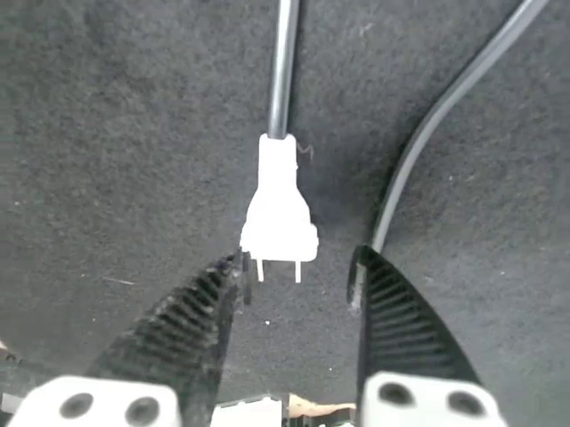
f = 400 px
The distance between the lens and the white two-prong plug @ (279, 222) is 112 millimetres.
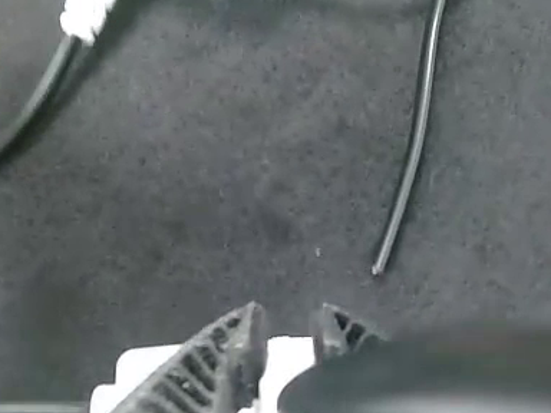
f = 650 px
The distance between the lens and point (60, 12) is 192 millimetres.
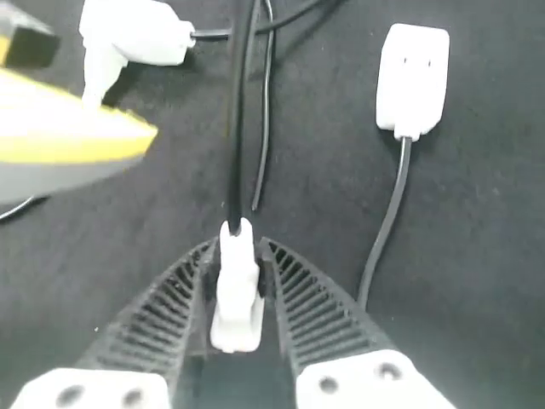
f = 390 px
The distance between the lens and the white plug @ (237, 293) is 117 millimetres.
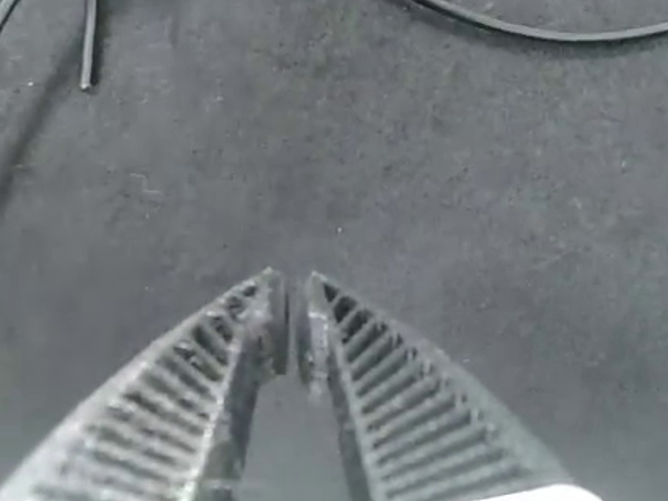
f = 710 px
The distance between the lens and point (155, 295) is 197 millimetres.
